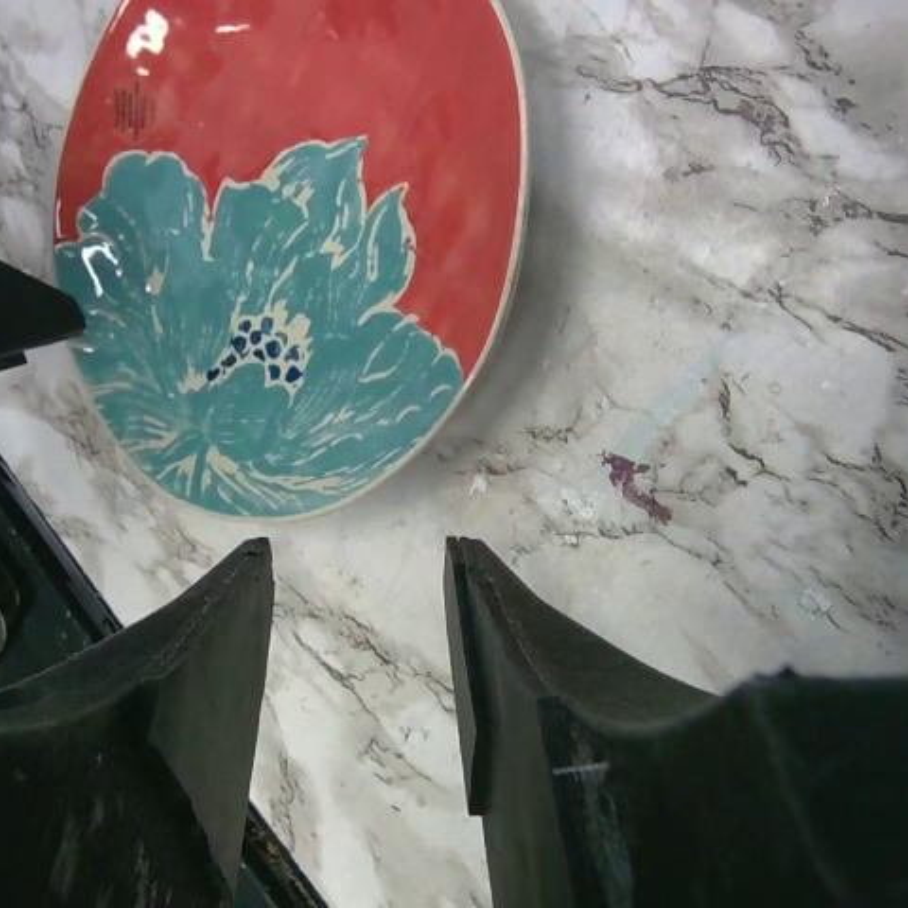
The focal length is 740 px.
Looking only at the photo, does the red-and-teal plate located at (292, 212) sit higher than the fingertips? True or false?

True

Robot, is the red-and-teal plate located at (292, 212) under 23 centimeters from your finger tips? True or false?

True

